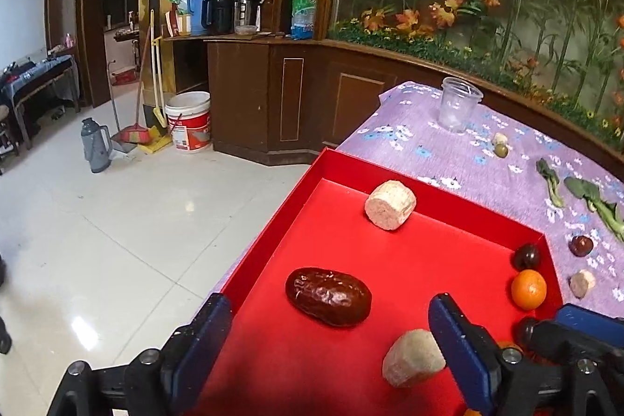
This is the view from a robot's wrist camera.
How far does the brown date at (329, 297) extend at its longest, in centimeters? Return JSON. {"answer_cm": 5.1}
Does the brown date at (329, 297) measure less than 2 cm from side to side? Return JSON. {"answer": false}
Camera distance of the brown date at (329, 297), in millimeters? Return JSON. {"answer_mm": 155}
